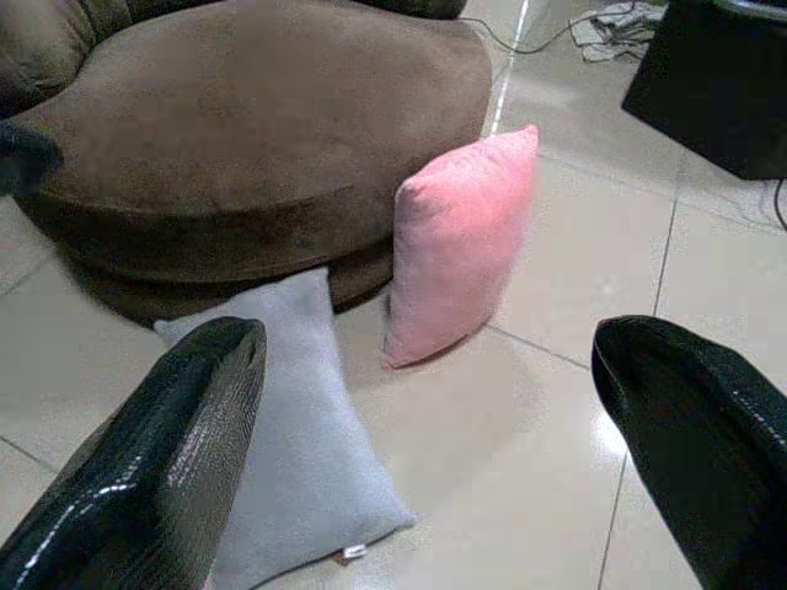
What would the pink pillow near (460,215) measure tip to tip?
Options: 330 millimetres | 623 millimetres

330 millimetres

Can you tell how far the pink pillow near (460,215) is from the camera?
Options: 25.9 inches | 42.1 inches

25.9 inches

